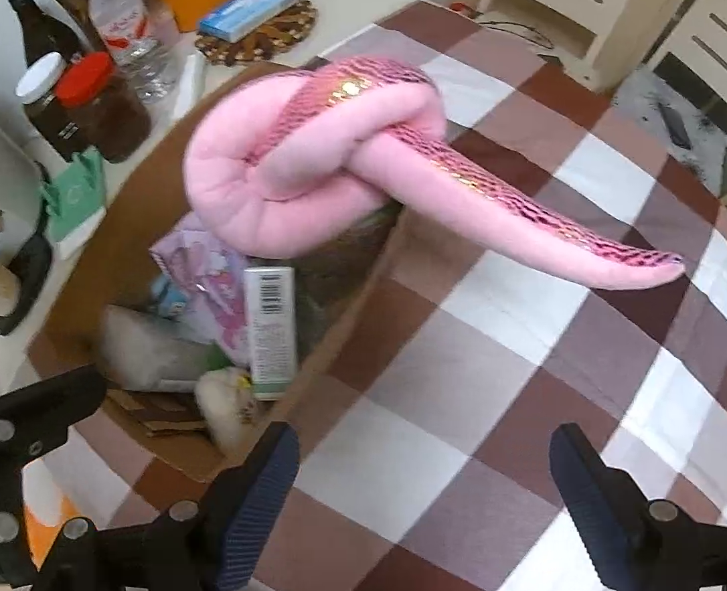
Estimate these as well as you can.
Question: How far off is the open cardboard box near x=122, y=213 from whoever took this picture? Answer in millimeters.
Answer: 220 millimeters

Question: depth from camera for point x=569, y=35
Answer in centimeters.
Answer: 84.9 centimeters

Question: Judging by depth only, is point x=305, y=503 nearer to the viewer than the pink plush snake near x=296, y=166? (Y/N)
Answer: N

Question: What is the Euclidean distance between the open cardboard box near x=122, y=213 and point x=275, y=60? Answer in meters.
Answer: 0.343 meters

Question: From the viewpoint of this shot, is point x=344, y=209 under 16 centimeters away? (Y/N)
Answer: N

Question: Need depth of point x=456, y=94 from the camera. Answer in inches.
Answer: 16.9 inches

